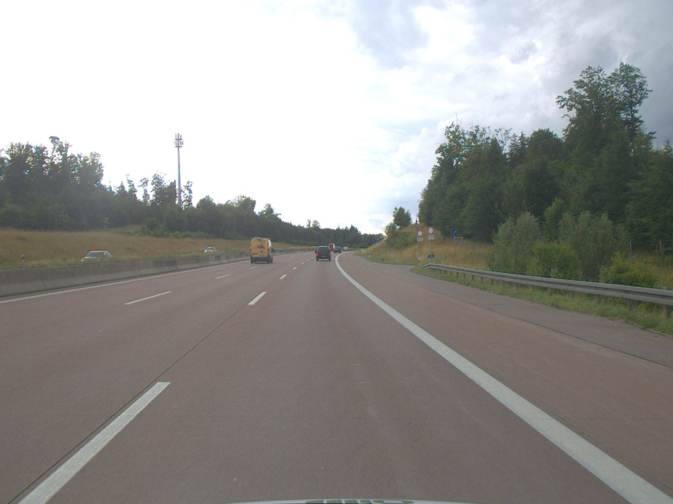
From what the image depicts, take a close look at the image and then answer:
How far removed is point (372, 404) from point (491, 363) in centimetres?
330

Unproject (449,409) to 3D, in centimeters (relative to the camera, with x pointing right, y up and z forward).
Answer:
(110, -147, 668)

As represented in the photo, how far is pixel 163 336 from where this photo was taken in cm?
1224

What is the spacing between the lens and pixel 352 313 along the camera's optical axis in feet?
56.1

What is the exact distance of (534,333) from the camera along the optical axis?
520 inches

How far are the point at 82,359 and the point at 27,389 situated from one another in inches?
78.1

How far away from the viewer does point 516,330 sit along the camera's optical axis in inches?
538

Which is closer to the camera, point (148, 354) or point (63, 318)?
point (148, 354)

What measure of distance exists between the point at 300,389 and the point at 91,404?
87.6 inches

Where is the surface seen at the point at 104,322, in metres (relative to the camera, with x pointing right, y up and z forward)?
(-4.92, -1.44, 14.35)

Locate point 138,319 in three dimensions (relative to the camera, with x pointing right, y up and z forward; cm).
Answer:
(-442, -144, 1509)

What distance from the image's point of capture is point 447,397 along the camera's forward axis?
7228 mm

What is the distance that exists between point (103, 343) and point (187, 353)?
201cm

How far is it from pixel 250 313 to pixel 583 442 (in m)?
11.7

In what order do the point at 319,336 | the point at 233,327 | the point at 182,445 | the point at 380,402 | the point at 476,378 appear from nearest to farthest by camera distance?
1. the point at 182,445
2. the point at 380,402
3. the point at 476,378
4. the point at 319,336
5. the point at 233,327

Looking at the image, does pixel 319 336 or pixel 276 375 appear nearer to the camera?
pixel 276 375

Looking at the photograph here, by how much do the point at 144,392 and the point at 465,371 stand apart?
4.06 meters

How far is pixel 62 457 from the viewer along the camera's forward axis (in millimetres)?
5060

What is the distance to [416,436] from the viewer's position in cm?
572

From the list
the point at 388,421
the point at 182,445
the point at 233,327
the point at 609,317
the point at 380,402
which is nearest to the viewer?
the point at 182,445

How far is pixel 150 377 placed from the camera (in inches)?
320

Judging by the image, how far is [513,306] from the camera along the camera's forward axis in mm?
19486
